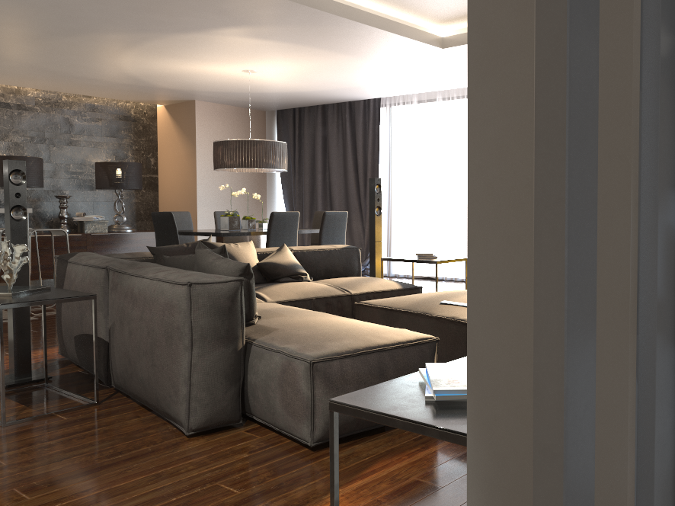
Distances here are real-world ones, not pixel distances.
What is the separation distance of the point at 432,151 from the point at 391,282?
4362mm

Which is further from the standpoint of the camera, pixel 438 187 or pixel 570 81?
pixel 438 187

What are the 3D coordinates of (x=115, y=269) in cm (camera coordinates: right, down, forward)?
(-117, 9, 367)

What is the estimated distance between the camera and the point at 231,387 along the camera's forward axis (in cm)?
303

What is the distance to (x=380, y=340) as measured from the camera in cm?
301

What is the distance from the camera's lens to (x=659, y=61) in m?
0.66

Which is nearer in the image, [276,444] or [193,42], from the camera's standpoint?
[276,444]

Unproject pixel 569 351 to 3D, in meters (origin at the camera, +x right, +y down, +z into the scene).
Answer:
(0.19, 0.08, 0.53)

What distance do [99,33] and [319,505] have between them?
496cm

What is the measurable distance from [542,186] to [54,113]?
9527 millimetres

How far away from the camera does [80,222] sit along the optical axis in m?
9.10

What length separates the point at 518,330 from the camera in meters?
0.91

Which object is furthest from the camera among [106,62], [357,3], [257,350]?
[106,62]

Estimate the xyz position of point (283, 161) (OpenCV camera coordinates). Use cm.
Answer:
(-58, -100, 734)

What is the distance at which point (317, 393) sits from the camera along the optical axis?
2740 mm

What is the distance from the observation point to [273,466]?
262cm

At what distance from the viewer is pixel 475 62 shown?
952 millimetres

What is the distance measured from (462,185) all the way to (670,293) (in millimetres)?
8332

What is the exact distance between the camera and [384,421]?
1.39m

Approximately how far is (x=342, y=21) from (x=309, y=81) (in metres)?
2.58

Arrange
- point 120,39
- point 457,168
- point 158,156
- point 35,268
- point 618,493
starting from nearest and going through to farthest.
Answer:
point 618,493
point 120,39
point 35,268
point 457,168
point 158,156

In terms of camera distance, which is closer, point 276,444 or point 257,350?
point 276,444

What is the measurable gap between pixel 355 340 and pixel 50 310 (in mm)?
4828
